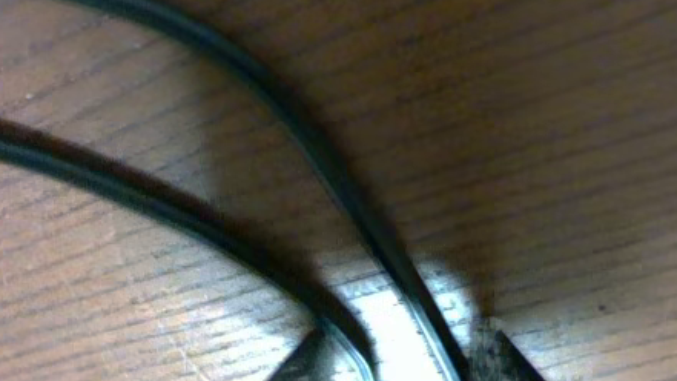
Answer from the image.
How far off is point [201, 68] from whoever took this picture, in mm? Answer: 79 mm
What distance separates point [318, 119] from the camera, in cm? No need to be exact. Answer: 8 cm
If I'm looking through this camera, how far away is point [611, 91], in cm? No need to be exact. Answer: 7 cm
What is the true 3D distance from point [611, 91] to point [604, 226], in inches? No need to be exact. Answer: 1 in
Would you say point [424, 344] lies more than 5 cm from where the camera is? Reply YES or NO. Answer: YES
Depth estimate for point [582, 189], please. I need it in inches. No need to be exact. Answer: 3 in
